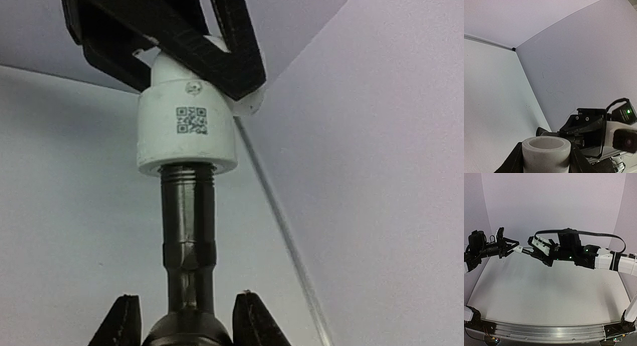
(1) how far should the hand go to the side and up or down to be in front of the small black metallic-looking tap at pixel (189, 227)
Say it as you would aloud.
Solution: one millimetre to the left; twenty millimetres up
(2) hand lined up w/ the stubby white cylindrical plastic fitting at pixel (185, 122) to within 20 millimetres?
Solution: no
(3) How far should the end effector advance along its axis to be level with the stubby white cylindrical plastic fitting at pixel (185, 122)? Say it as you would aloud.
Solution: thirty-nine millimetres
